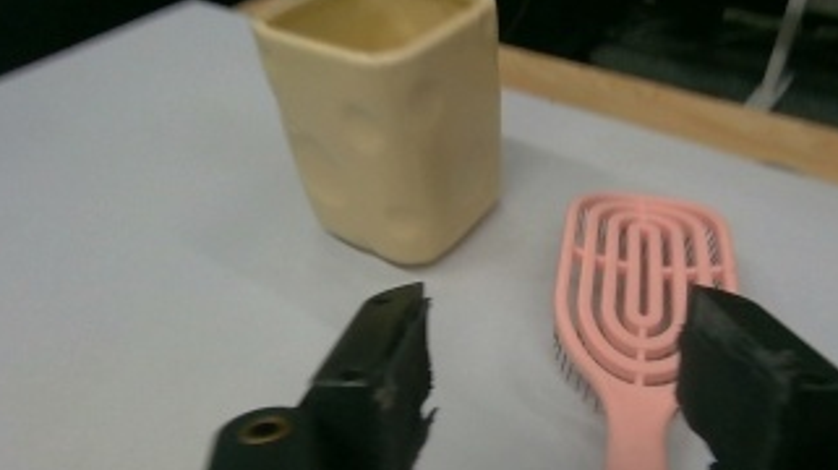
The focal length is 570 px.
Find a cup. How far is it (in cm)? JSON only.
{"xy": [395, 124], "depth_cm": 22.1}
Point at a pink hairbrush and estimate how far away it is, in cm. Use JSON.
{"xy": [646, 246], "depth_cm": 25.0}
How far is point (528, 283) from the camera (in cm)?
27.9
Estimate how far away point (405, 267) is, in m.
0.289
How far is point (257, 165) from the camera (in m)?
0.354
